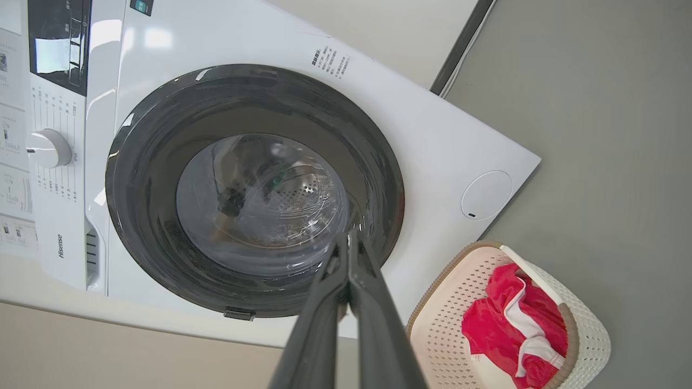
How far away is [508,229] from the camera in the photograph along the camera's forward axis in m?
0.52

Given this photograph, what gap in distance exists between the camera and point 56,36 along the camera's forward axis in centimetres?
30.4

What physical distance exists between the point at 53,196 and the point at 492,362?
2.626 ft

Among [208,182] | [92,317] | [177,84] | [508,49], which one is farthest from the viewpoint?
[92,317]

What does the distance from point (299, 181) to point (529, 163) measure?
0.41 metres

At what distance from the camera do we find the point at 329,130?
15.08 inches

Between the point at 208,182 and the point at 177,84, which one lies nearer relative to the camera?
the point at 177,84

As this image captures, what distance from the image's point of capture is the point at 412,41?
75.1 centimetres

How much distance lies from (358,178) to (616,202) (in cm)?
38.1

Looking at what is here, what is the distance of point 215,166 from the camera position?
419 millimetres

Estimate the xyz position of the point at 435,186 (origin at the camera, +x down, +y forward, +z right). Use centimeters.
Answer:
(-1.7, 47.1, 16.2)

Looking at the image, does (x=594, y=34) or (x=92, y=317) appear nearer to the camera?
(x=594, y=34)

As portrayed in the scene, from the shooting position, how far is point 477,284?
0.47 meters

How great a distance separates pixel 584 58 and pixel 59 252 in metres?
1.02

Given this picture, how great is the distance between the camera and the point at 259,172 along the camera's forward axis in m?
0.45

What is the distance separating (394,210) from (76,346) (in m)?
1.24

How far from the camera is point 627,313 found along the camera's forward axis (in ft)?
1.06

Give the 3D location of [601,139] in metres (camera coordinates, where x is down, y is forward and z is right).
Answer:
(-0.091, 0.408, 0.415)

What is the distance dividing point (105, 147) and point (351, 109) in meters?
0.36

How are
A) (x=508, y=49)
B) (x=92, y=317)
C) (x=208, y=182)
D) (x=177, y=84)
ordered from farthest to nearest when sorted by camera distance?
(x=92, y=317)
(x=508, y=49)
(x=208, y=182)
(x=177, y=84)

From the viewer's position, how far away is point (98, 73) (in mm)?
328

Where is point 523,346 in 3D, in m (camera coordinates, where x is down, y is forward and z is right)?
(0.198, 0.339, 0.236)

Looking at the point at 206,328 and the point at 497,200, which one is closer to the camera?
the point at 497,200
